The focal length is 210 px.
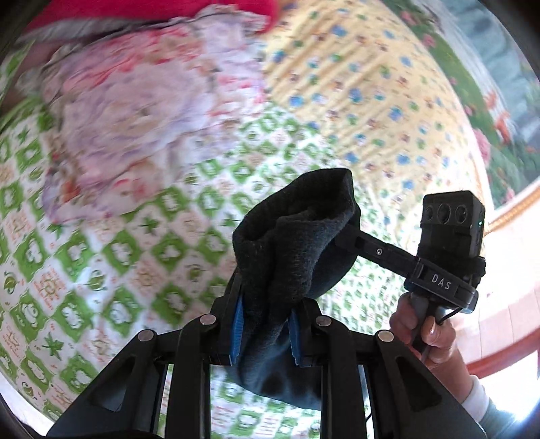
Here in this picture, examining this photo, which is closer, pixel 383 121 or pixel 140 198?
pixel 140 198

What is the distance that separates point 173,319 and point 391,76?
58.2cm

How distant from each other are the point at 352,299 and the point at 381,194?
0.297 meters

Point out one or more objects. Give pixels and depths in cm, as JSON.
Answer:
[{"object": "dark blue-grey pants", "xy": [290, 257], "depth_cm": 9.2}, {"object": "green-and-white printed sheet", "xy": [101, 257], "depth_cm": 16.6}, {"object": "yellow patterned quilt", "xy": [354, 84], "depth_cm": 34.7}, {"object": "crumpled floral cloth", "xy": [135, 115], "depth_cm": 17.8}]

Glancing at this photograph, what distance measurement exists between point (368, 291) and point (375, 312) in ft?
0.222

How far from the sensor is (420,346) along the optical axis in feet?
0.465

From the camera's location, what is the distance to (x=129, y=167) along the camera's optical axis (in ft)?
0.650

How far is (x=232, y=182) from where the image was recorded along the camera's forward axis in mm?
332

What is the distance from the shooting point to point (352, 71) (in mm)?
326

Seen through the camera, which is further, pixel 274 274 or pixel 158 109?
pixel 158 109

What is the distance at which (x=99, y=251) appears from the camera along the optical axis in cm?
16.6

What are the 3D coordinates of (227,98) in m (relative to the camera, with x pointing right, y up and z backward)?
(-0.063, 0.213, -0.294)

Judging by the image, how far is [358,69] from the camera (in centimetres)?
31.8

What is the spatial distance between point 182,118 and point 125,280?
21.9 cm

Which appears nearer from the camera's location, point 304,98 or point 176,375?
point 176,375

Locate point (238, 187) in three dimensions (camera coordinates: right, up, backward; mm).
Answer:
(-44, 65, -336)

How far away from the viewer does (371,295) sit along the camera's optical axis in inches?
19.33

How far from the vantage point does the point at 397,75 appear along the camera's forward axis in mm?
295
